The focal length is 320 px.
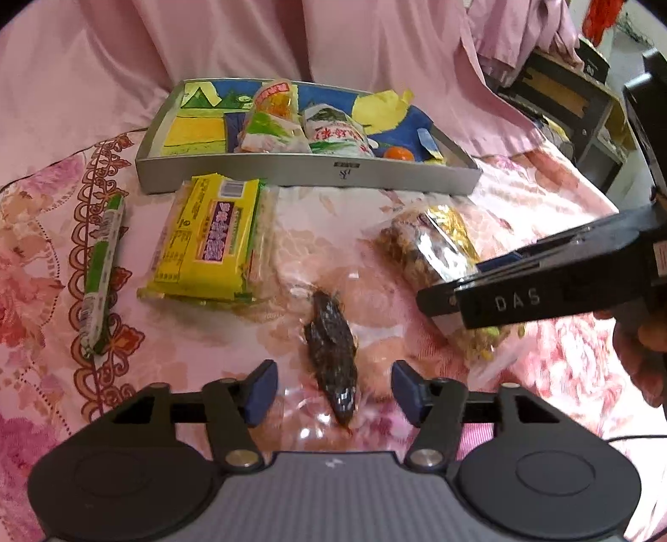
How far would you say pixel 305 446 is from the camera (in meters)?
0.136

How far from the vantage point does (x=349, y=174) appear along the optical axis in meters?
0.280

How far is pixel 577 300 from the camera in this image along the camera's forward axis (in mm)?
86

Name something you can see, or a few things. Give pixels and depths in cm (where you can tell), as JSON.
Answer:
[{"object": "grey tray", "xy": [307, 172], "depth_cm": 26.8}, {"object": "nut bar", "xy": [434, 259], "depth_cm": 20.7}, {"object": "yellow pack", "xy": [210, 244], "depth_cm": 17.2}, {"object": "floral cloth", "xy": [32, 259]}, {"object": "dark snack", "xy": [333, 357], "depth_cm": 16.1}]

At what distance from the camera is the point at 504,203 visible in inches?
14.39

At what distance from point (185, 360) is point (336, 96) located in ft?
1.457

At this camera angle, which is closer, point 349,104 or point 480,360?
point 480,360

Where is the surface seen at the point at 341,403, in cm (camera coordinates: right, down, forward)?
(0.4, 6.7, 15.0)

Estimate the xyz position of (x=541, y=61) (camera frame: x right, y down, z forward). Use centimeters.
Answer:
(61.5, -64.1, 62.3)

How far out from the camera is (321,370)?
159 mm

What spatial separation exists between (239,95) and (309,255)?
32.6cm

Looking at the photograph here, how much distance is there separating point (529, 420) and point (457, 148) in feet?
1.193

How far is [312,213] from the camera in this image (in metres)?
0.258

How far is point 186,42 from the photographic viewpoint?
0.324 metres

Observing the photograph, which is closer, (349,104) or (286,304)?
(286,304)

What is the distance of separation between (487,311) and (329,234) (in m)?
0.149

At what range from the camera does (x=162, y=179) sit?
23.0 centimetres
